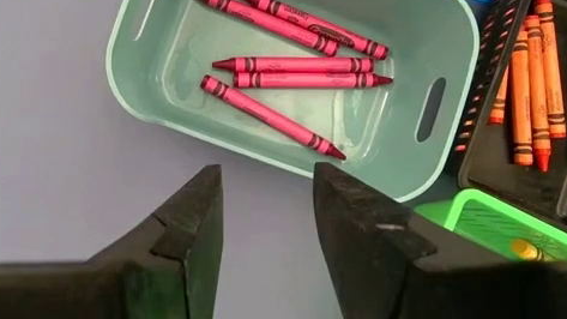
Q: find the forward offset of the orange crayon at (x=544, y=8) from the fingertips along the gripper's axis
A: About 5.5 inches
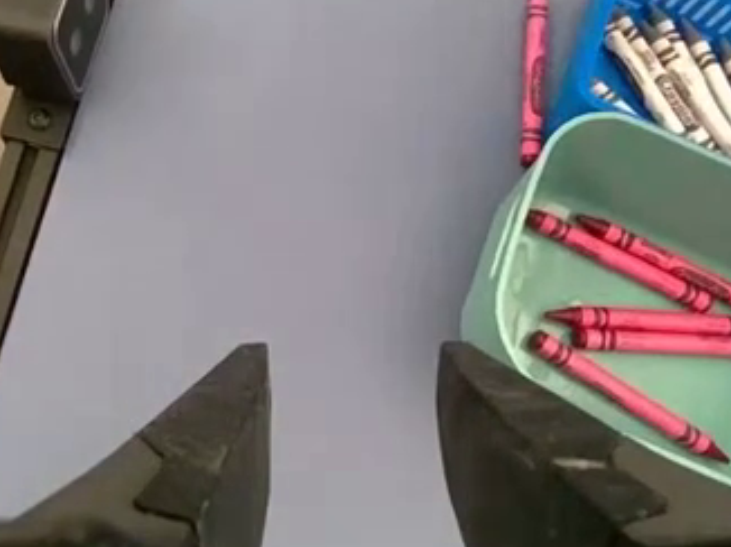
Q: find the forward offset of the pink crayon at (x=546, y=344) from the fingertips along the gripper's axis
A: About 6.3 inches
